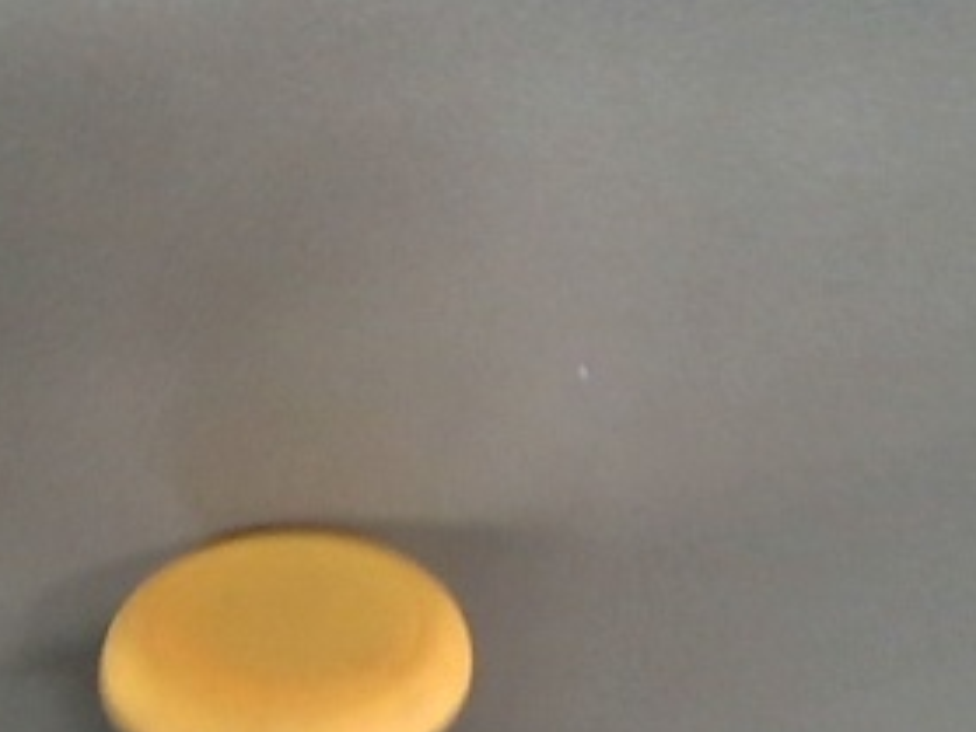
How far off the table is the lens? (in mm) 138 millimeters.
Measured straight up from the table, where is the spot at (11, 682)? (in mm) 0 millimeters.
